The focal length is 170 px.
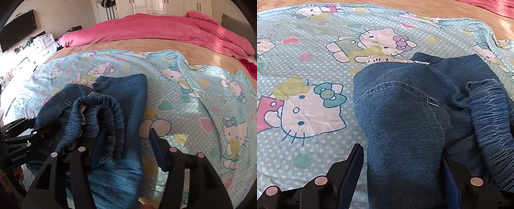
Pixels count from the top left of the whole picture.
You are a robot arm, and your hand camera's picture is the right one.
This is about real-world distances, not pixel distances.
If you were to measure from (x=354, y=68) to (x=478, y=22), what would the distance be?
0.288 meters

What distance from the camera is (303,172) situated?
4.95 inches

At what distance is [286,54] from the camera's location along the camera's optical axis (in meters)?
0.219

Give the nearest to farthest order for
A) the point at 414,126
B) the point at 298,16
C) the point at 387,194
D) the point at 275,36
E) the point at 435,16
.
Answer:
the point at 387,194 < the point at 414,126 < the point at 275,36 < the point at 298,16 < the point at 435,16

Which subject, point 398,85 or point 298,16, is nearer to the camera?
point 398,85

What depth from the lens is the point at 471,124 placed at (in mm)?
122

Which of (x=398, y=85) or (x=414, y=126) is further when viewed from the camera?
(x=398, y=85)

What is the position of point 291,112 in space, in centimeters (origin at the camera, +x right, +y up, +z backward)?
(-9.8, -0.8, -16.2)

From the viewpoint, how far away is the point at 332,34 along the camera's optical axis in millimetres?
260

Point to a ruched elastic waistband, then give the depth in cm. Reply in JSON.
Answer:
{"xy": [497, 130], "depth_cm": 10.9}

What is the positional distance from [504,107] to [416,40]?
0.194m

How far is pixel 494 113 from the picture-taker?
11.4 centimetres

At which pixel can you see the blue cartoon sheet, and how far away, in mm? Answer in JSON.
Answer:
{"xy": [271, 96], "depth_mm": 170}

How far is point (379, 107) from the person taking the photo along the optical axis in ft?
0.385

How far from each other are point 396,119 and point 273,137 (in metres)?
0.122

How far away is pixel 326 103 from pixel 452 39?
24.8 centimetres

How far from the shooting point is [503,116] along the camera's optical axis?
0.111 metres

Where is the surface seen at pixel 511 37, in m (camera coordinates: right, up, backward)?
(0.400, 0.218, -0.417)

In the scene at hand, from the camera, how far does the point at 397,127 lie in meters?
0.106
